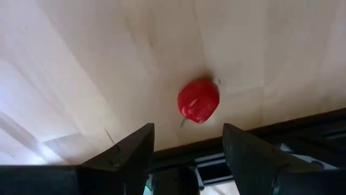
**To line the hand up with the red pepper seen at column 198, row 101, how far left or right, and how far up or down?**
right: 0.009 metres, up: 0.007 metres

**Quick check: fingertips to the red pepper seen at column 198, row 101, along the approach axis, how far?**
0.033 metres

